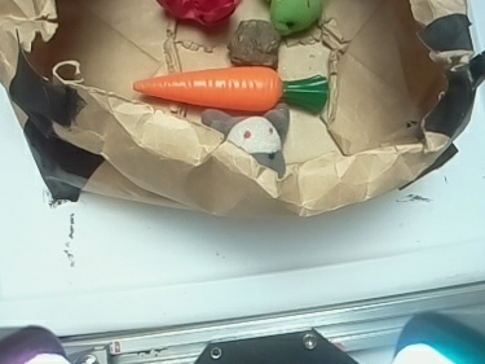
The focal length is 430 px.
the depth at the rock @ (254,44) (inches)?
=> 11.0 inches
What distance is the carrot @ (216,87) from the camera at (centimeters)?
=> 27.6 centimeters
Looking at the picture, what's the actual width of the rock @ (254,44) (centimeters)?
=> 3.2 centimeters
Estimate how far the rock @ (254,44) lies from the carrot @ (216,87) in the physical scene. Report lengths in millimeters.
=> 38 millimeters
